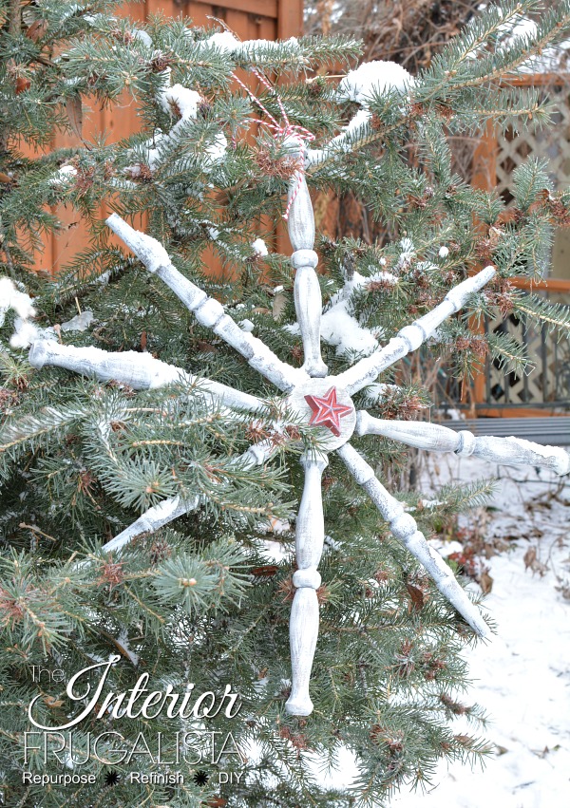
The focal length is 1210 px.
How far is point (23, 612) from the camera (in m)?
1.047
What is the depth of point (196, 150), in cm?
123.9
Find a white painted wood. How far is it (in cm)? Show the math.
Location: (306, 587)
Endpoints: (298, 714), (313, 456)
Span in the image = √((313 - 298)² + (714 - 456)²) = 258 px
Physical span ≈ 26.1 cm
Distance = focal length · physical span / span in the image = 1210 · 26.1 / 258 = 122.4 cm
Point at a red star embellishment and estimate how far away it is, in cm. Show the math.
Location: (328, 411)
Endpoints: (313, 396), (339, 436)
Span in the image = √((339 - 313)² + (436 - 396)²) = 48 px
Physical span ≈ 4.9 cm
Distance = focal length · physical span / span in the image = 1210 · 4.9 / 48 = 123.5 cm
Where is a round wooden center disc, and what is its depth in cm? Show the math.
Location: (325, 410)
Endpoints: (303, 385), (349, 438)
Span in the image = √((349 - 303)² + (438 - 385)²) = 70 px
Physical span ≈ 7.2 cm
Distance = focal length · physical span / span in the image = 1210 · 7.2 / 70 = 124.5 cm
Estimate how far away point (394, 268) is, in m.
1.346
